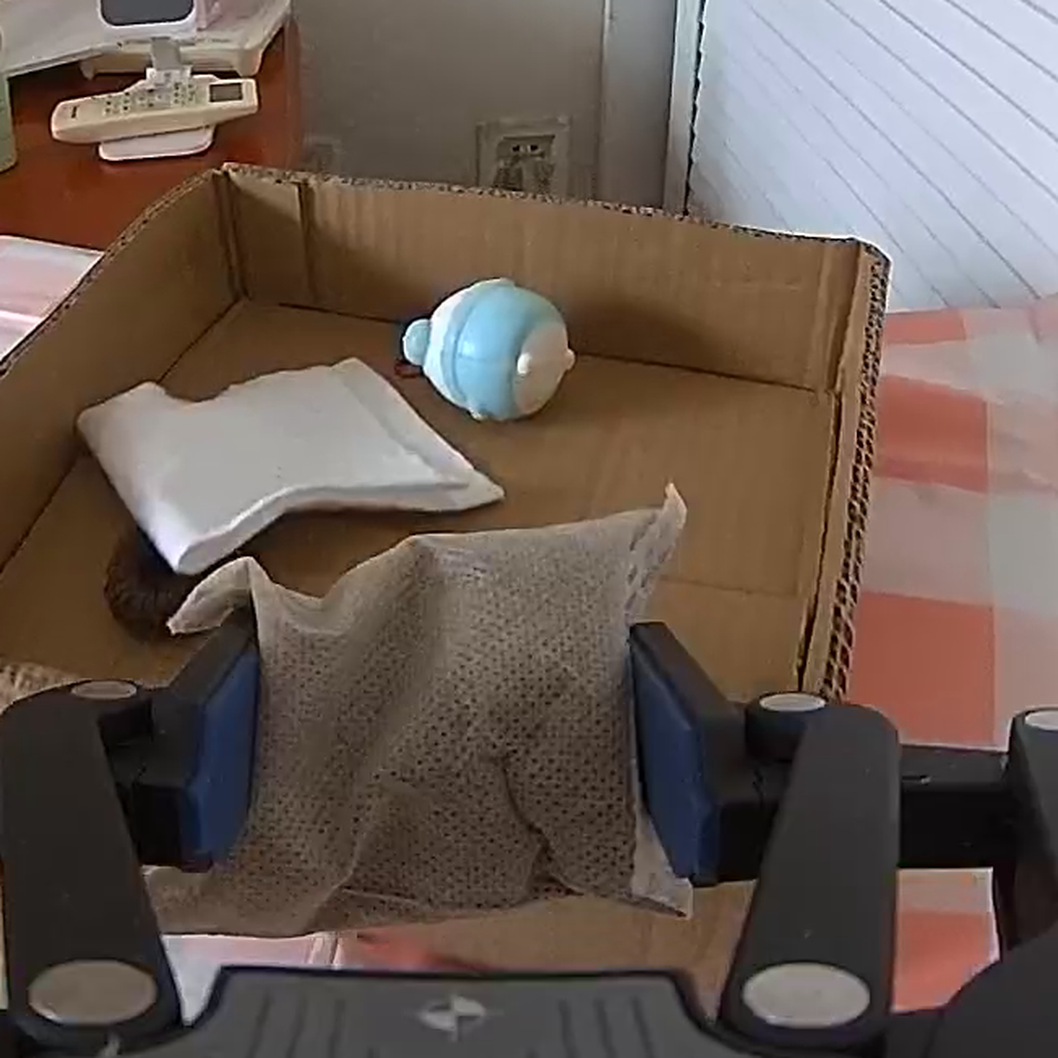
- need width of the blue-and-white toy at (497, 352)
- 4.7 centimeters.
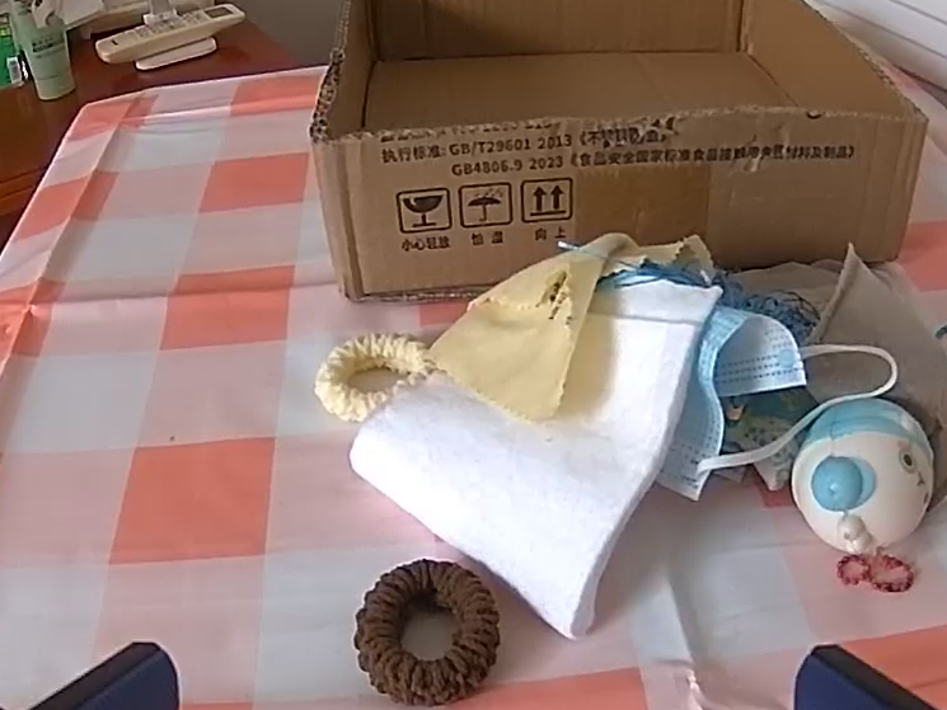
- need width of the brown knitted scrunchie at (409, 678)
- 3.9 centimeters.
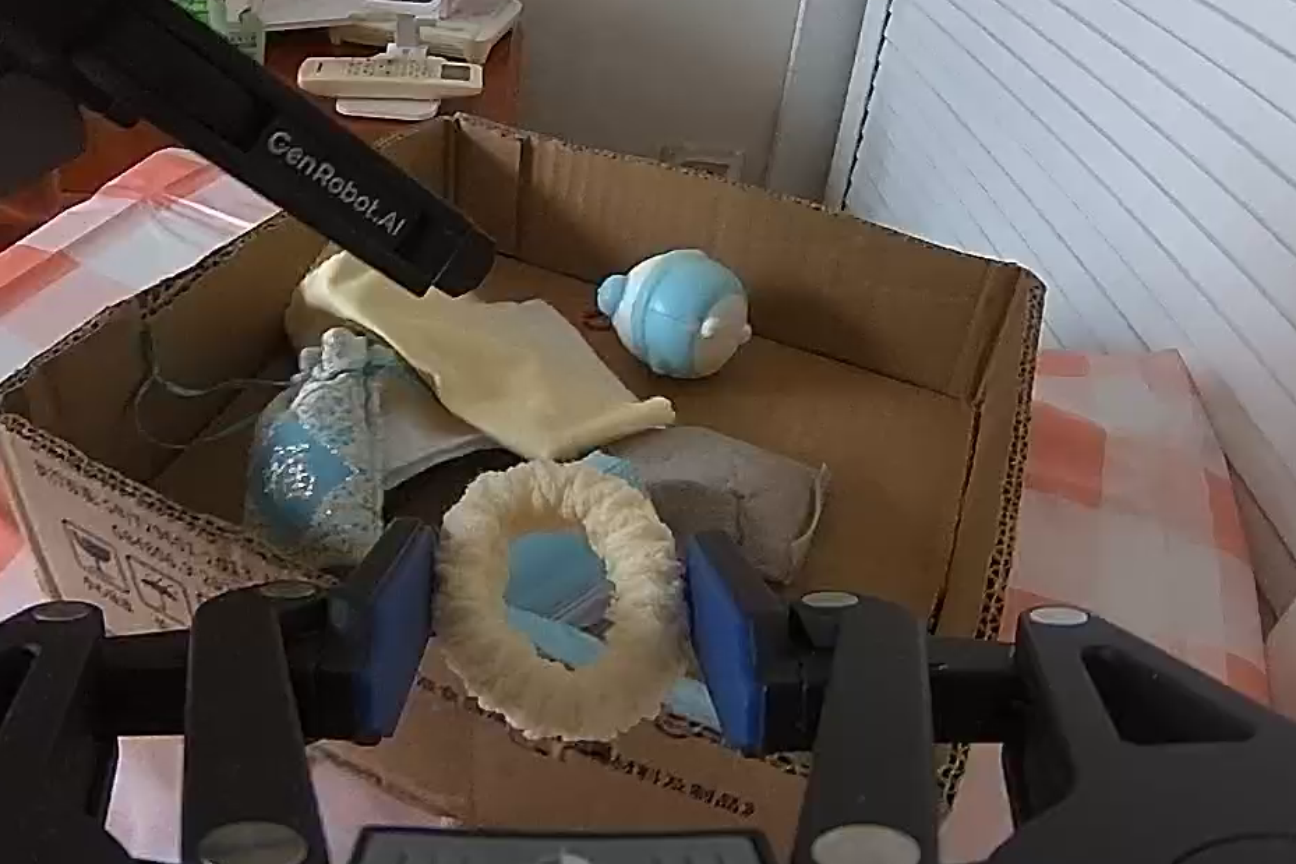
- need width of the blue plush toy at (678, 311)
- 4.5 centimeters.
